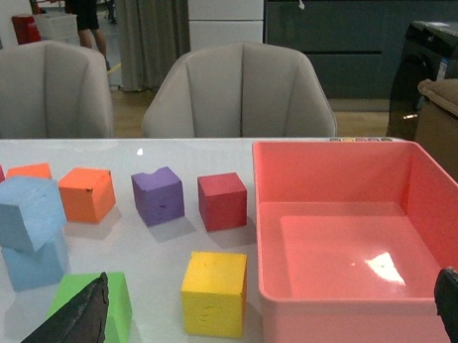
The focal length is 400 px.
Q: Would a ruler show the yellow cube as wider than 10 cm?
A. No
B. Yes
A: A
Q: Which sits further from the lens, the yellow cube or the pink bin?
A. the pink bin
B. the yellow cube
A: B
